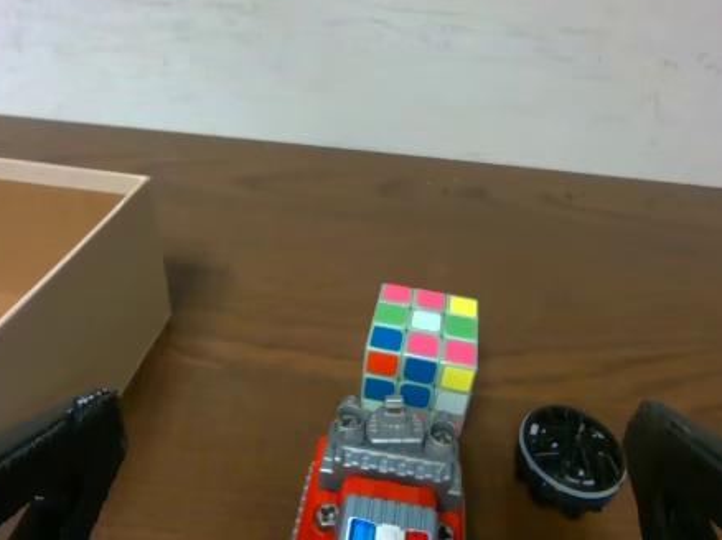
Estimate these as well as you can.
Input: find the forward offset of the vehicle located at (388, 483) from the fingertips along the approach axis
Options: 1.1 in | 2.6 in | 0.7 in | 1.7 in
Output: 2.6 in
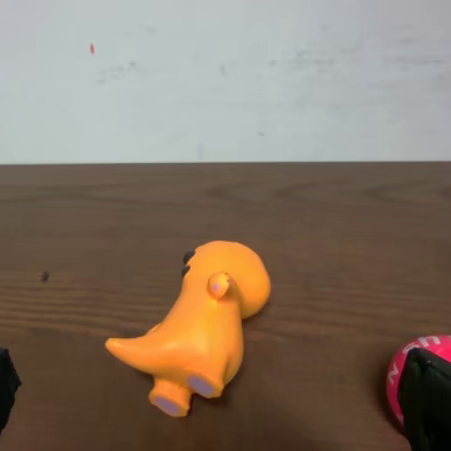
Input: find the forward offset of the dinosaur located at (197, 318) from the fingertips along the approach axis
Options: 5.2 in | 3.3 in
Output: 5.2 in
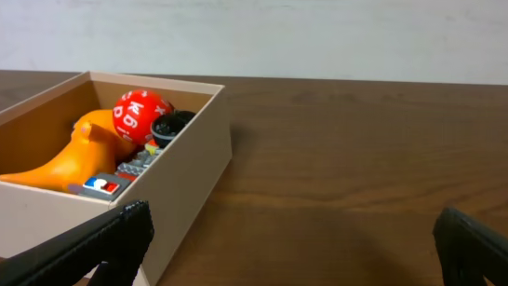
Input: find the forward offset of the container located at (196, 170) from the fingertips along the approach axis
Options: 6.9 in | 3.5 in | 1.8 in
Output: 6.9 in
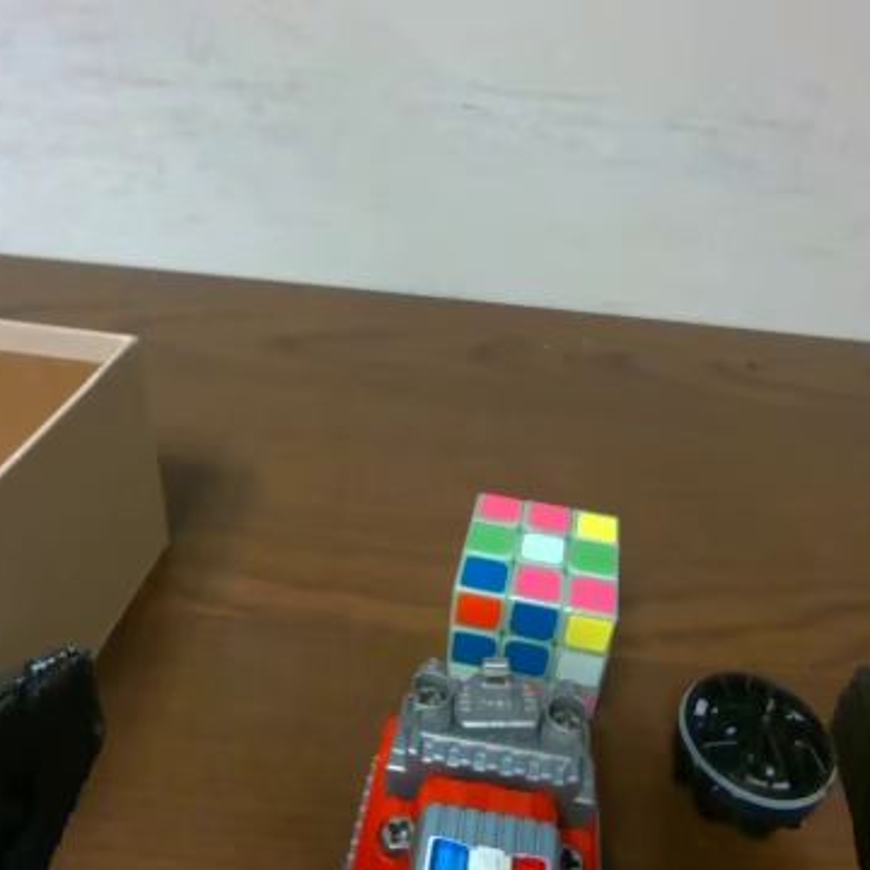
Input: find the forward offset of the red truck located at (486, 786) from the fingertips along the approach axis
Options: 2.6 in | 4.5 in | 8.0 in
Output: 2.6 in
